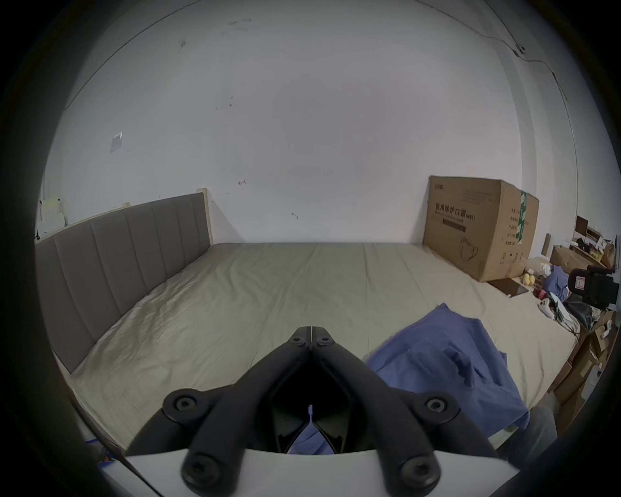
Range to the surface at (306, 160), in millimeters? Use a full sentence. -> From the viewpoint of this photo, the surface at (306, 160) is 1025 mm away.
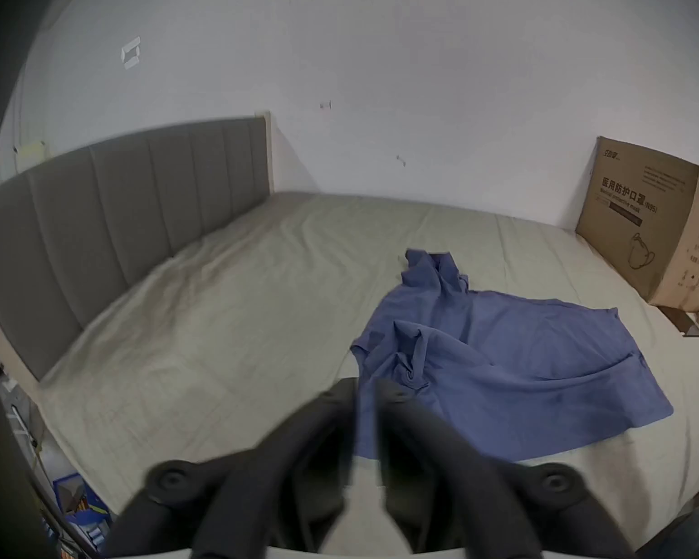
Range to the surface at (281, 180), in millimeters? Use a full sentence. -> From the viewpoint of this photo, the surface at (281, 180) is 1141 mm away.
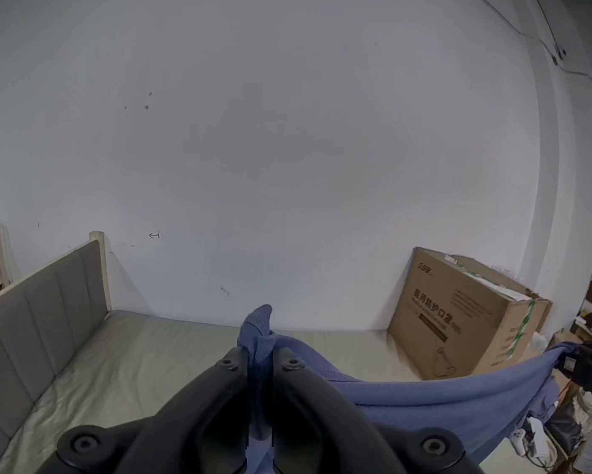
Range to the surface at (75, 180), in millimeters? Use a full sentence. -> From the viewpoint of this photo, the surface at (75, 180) is 744 mm away.
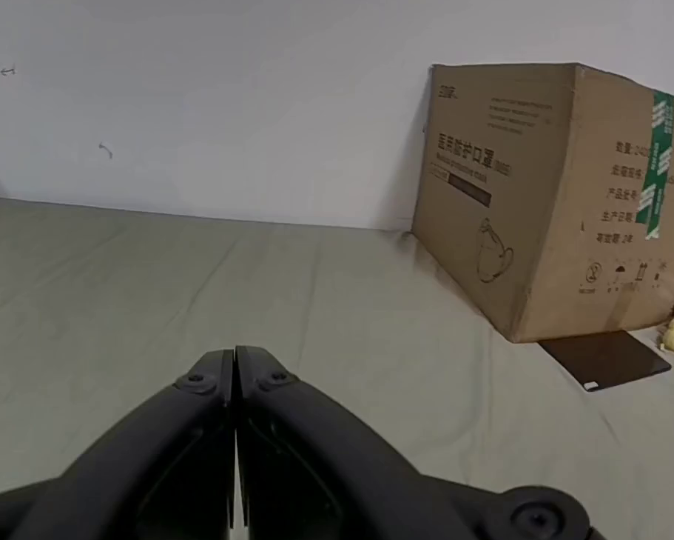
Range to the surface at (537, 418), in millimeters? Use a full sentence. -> From the viewpoint of this photo, the surface at (537, 418) is 579 mm away.
